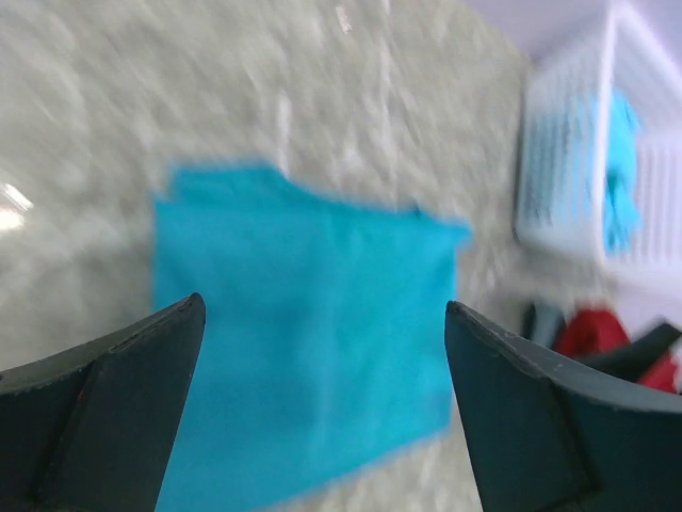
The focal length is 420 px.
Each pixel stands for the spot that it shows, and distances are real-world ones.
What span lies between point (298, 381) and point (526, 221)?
0.313m

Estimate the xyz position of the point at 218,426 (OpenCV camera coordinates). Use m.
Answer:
(-0.073, 0.101, 0.250)

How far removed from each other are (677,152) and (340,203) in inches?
22.47

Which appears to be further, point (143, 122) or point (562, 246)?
point (562, 246)

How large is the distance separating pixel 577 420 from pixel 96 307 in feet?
0.757

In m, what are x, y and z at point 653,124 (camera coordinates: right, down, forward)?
(0.455, -0.195, 0.597)

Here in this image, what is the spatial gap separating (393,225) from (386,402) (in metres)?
0.132

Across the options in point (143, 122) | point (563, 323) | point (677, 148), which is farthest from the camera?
point (677, 148)

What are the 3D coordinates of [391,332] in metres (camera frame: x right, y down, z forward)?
(0.039, 0.054, 0.309)

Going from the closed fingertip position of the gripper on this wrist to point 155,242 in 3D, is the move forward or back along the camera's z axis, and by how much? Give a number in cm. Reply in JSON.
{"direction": "forward", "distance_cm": 8.9}

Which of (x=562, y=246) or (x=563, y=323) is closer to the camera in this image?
(x=562, y=246)

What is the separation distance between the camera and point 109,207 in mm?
226

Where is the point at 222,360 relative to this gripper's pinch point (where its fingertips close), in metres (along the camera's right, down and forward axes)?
(-0.065, 0.043, 0.101)

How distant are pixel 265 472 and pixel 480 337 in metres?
0.210

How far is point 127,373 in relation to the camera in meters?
0.097

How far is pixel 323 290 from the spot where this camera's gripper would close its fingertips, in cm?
13.6

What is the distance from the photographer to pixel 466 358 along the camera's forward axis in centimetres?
12.4

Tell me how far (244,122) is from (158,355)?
0.198 metres

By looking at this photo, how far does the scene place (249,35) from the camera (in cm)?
27.4

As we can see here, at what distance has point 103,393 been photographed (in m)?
0.087

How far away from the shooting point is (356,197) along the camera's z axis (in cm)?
33.2

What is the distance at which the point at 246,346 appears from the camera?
25.8 centimetres

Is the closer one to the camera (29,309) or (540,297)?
(29,309)

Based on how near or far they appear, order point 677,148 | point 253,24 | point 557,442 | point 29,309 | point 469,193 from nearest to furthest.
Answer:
point 557,442 < point 29,309 < point 253,24 < point 469,193 < point 677,148

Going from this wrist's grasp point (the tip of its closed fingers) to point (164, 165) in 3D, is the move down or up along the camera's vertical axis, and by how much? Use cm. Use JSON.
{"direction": "up", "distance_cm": 7.2}

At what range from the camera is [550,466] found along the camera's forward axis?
7.4 centimetres

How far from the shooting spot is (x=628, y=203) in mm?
532
